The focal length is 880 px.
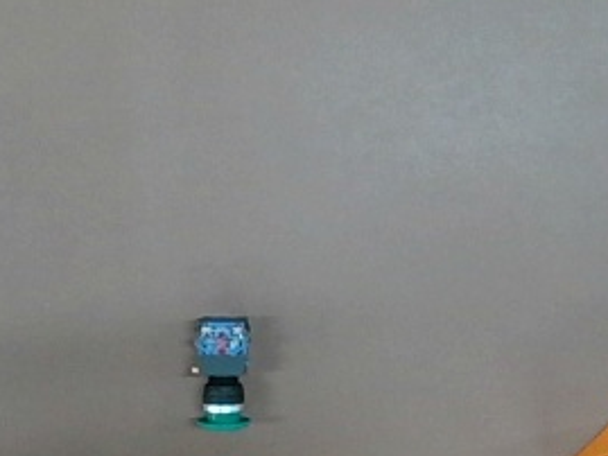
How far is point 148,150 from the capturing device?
61.9 centimetres

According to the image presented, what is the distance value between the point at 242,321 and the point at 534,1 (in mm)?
294

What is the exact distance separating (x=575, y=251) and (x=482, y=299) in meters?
0.072

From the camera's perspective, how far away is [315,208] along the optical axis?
0.618 m

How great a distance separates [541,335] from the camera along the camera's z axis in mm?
617

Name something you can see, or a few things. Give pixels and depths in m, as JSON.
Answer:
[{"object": "green-capped switch", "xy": [224, 371], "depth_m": 0.598}]

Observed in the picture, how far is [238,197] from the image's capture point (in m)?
0.619

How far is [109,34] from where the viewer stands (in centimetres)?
61.6

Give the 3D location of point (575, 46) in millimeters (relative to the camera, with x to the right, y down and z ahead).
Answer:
(184, -122, 607)

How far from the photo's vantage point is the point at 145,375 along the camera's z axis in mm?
627

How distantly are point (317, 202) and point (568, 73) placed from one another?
0.629 ft

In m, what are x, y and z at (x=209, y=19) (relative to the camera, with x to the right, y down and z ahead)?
(-0.064, -0.141, 0.613)

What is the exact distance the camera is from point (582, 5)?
60.5 centimetres

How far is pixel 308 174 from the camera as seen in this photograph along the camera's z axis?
0.617 metres

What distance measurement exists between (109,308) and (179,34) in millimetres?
196
